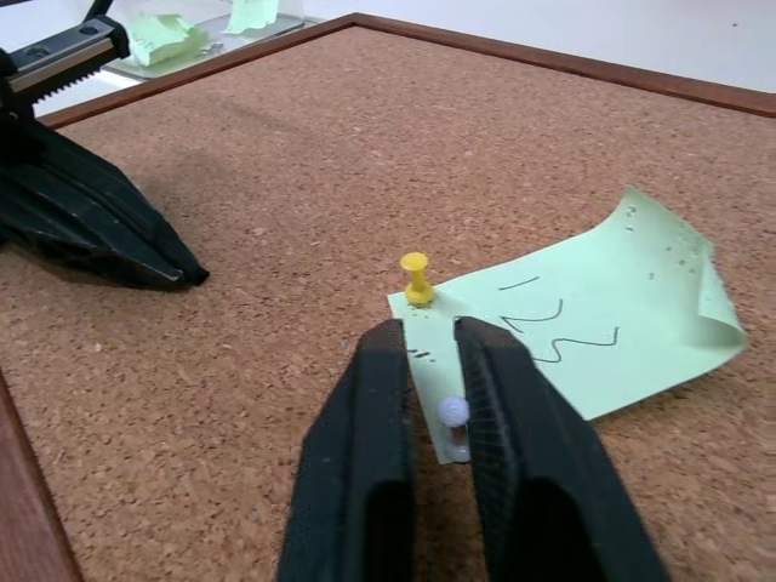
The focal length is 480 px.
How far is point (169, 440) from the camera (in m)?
0.102
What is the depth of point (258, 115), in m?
0.225
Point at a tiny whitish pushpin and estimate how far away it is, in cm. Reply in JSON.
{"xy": [451, 416], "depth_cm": 8.8}
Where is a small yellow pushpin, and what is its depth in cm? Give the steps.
Position in the image: (415, 277)
Endpoints: (413, 252), (421, 307)
Apparent span = sqrt((421 - 413)^2 + (307 - 252)^2) = 56 px
Actual span: about 1.5 cm
Distance from the camera = focal length * actual span / apparent span = 480 * 1.5 / 56 = 12.9 cm
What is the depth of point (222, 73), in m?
0.278
